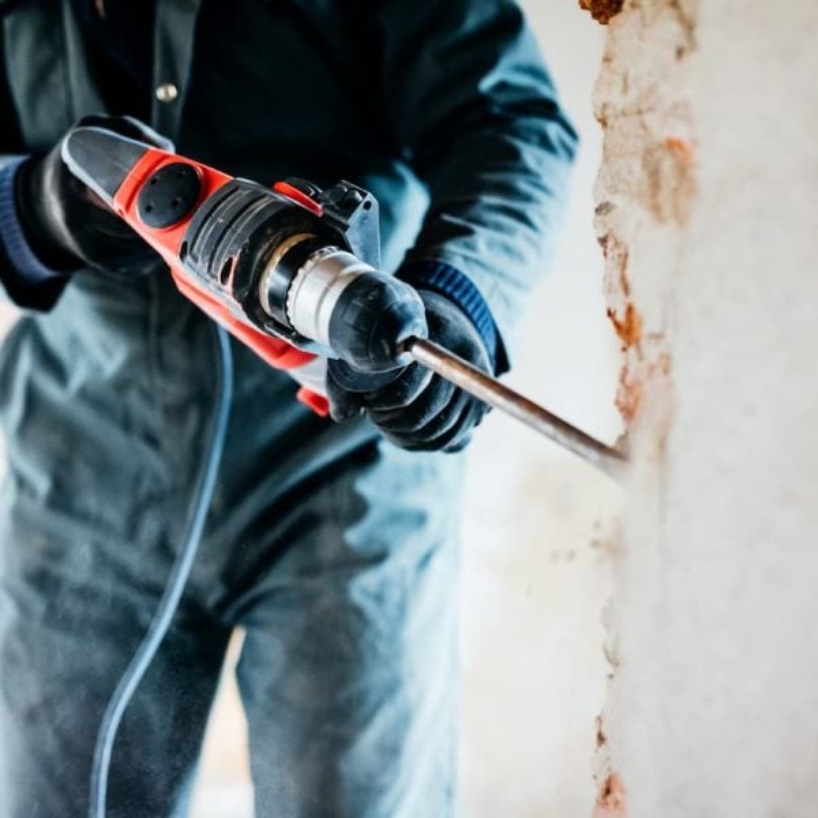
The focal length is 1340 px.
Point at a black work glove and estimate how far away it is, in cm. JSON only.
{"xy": [417, 389], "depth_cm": 86.5}
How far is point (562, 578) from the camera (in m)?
0.865
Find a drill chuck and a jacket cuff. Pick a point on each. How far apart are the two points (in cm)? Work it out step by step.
Drill chuck: at (342, 304), depth ~ 77.8 cm
Jacket cuff: at (462, 299), depth ~ 94.5 cm
Difference in the image plane ~ 7.8 cm
Depth difference = 94.5 - 77.8 = 16.7 cm
Straight-line distance = sqrt(difference in the image plane**2 + depth difference**2) = sqrt(7.8**2 + 16.7**2) = 18.4 cm
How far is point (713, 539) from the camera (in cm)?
72.4
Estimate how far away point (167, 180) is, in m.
0.891
